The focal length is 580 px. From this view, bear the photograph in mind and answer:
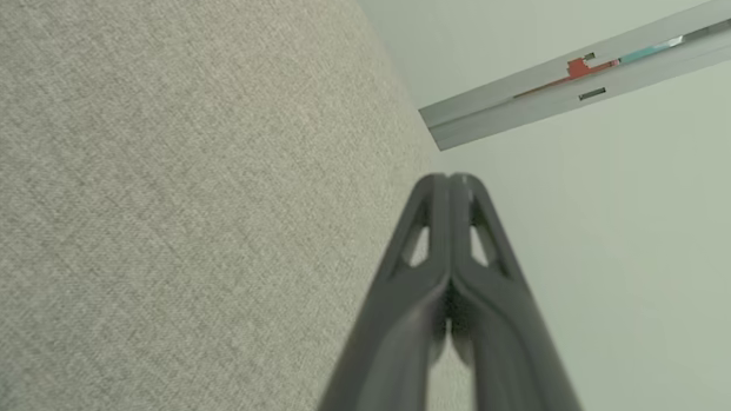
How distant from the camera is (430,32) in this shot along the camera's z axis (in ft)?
2.405

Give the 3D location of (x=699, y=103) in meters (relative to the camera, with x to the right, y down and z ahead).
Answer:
(0.436, -0.133, 0.699)

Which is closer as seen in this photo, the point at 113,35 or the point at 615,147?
the point at 113,35

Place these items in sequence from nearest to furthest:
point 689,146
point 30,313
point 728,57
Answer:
point 30,313 → point 728,57 → point 689,146

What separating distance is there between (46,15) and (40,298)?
0.089m

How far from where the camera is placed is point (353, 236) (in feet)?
1.000

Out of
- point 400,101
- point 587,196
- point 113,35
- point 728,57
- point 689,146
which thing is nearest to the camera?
point 113,35

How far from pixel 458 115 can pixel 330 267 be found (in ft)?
1.839

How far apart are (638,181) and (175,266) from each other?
2.428 feet

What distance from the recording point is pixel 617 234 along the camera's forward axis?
0.846 m

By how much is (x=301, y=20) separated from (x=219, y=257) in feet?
0.526

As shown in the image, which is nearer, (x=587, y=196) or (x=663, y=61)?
(x=663, y=61)

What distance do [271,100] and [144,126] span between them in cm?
7.8

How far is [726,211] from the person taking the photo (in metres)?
0.781

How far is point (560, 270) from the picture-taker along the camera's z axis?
912 millimetres

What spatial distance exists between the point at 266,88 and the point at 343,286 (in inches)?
3.97

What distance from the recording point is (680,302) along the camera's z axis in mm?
895

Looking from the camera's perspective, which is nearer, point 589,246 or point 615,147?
point 615,147

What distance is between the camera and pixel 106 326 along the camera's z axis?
18.1cm

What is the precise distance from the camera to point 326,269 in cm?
27.5

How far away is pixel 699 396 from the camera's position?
1010 mm

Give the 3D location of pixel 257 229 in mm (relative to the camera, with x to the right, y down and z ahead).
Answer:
(-43, 9, 243)

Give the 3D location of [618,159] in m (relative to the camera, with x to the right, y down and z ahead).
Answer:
(0.356, -0.064, 0.775)
